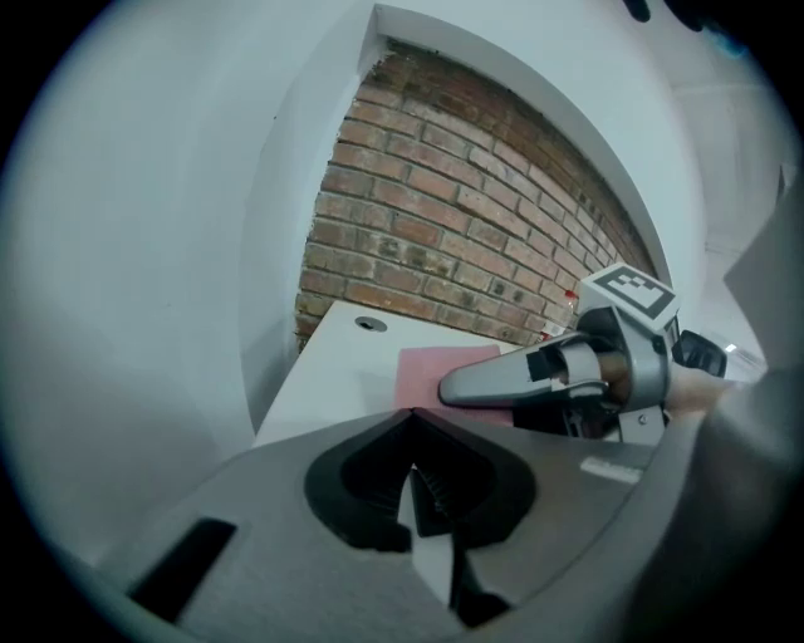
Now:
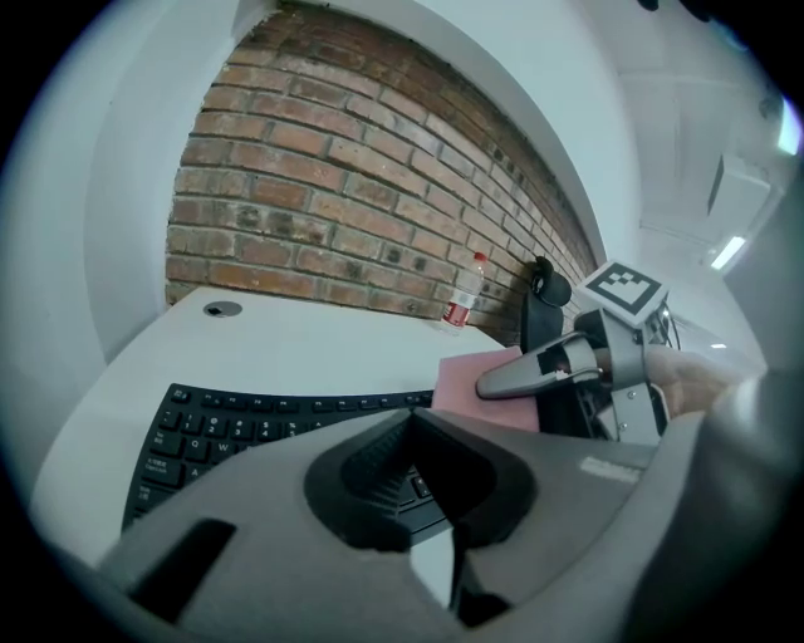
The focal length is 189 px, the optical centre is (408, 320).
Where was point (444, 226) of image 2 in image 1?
[539, 265]
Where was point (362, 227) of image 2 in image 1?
[478, 264]
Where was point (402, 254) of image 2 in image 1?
[506, 288]
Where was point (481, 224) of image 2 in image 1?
[568, 262]
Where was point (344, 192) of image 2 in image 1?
[468, 234]
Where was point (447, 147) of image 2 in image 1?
[545, 195]
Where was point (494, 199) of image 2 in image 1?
[579, 239]
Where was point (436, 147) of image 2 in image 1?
[536, 195]
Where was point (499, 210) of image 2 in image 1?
[582, 248]
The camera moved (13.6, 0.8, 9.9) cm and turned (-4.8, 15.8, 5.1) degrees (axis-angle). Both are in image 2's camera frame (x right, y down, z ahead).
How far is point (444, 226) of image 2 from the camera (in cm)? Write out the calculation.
In image 1: (539, 265)
Lens distortion: too large to triangulate
Estimated depth ≈ 46.8 cm
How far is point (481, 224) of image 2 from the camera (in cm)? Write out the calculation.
In image 1: (568, 262)
Lens distortion: too large to triangulate
Estimated depth ≈ 51.6 cm
